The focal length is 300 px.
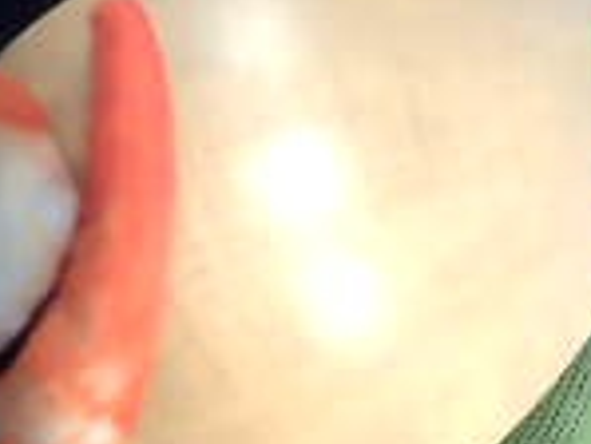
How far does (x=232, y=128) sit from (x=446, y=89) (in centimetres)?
7.8

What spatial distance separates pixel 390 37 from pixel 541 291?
14.9 cm

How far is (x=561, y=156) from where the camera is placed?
0.428 ft

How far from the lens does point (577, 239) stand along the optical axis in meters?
0.143

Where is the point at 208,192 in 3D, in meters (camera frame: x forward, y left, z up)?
(0.074, 0.021, 0.008)

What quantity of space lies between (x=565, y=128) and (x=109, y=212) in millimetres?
212

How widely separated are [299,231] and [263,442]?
67 mm

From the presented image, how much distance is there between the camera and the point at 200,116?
7.3cm

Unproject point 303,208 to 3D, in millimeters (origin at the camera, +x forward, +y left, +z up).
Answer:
(82, -2, 4)

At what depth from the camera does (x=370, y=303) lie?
9.0 cm

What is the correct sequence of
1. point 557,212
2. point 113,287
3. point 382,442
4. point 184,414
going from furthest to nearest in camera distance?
point 557,212 > point 382,442 > point 184,414 > point 113,287

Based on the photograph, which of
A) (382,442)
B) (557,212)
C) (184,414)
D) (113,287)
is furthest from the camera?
(557,212)

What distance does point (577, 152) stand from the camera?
13.8cm

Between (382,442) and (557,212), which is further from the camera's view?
(557,212)

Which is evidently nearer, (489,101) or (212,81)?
(212,81)

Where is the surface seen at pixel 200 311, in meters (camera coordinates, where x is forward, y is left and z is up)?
(0.073, 0.025, -0.022)

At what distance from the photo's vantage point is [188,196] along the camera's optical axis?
0.073 m

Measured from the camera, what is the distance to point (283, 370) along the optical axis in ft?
0.264

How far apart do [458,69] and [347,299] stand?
0.097 metres

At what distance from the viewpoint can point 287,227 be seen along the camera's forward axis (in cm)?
8.1

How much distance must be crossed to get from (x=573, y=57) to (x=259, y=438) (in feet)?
0.927

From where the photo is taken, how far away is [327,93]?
84 mm
